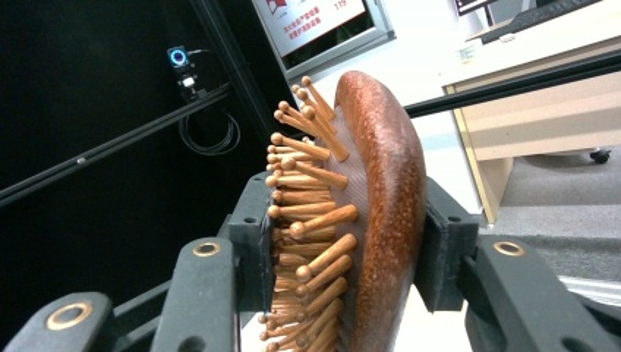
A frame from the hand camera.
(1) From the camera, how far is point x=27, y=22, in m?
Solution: 0.998 metres
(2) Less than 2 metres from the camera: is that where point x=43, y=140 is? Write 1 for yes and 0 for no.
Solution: 1
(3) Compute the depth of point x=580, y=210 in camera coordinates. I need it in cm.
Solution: 127.2 centimetres
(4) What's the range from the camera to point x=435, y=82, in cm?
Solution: 121.2 centimetres
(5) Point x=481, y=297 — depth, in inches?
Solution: 2.8 inches
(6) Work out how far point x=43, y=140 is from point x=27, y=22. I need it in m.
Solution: 0.368 metres
